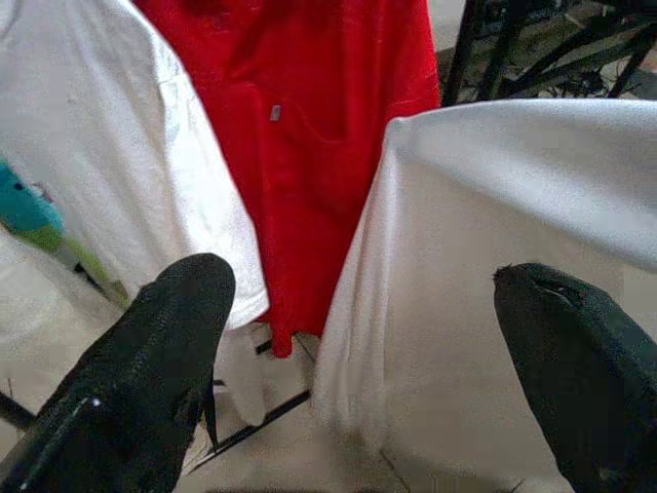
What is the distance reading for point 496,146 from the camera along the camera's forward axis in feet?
0.883

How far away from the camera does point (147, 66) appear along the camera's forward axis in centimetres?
23.6

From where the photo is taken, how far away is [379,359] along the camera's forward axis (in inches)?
19.47

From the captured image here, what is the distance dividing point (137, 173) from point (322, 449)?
704 mm

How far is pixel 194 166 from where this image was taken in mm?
266

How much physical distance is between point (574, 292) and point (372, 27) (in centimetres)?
31.9

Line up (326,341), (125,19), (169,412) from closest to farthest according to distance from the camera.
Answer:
(169,412), (125,19), (326,341)

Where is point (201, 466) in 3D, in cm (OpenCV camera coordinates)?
(-25.7, 43.2, 81.0)

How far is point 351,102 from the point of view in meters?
0.380

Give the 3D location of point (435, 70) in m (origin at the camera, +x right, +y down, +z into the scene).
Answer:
(0.090, -0.154, 0.363)

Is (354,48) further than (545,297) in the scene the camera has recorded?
Yes

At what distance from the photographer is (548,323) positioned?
7.9 centimetres

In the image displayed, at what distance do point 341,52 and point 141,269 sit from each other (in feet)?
0.906

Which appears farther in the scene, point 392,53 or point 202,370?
point 392,53

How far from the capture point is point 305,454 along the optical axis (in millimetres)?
819

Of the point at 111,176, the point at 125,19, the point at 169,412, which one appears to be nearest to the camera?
the point at 169,412

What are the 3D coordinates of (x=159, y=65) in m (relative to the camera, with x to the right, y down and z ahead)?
(-0.098, -0.102, 0.234)

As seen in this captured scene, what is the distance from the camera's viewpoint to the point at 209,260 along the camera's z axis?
96mm

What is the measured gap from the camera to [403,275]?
405mm

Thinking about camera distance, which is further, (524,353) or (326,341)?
(326,341)

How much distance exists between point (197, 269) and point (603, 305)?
0.256 ft

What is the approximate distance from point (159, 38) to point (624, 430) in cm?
25.9
